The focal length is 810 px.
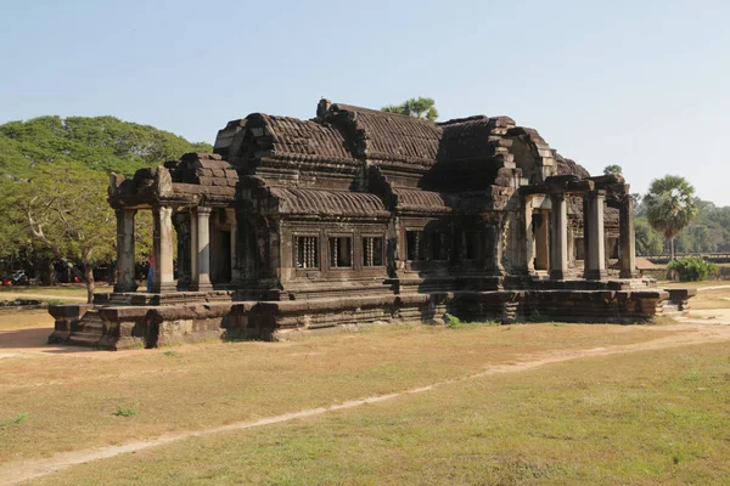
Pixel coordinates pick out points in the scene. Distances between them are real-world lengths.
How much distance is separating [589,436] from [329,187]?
592 inches

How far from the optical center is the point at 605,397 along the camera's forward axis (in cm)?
1038

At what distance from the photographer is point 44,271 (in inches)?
2005

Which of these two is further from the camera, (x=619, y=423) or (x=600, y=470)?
(x=619, y=423)

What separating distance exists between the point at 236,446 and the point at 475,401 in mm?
3487

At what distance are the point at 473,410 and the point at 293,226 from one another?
1091 cm

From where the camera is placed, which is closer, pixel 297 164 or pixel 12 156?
pixel 297 164

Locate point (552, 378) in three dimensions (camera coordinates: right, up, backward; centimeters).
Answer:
(285, -206, -1230)

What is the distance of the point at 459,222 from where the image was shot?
24.4 metres

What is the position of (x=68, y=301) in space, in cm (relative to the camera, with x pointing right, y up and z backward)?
(-1236, -246, -3378)

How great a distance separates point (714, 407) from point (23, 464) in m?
7.65

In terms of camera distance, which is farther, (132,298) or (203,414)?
(132,298)

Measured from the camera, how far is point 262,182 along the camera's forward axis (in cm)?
1986

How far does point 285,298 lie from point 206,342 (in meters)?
2.20

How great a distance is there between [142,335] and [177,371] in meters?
3.60

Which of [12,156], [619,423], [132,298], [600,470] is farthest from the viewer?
[12,156]

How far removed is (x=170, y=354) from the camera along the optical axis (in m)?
16.0

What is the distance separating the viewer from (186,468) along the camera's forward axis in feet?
24.8

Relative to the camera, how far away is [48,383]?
12961 mm

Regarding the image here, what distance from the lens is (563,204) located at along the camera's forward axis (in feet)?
77.1

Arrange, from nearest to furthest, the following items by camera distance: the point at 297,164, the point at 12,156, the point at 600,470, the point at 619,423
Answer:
1. the point at 600,470
2. the point at 619,423
3. the point at 297,164
4. the point at 12,156

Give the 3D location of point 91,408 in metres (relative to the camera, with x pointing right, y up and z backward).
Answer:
(-3.61, -2.20, -10.71)

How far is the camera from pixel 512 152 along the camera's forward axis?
25656 millimetres
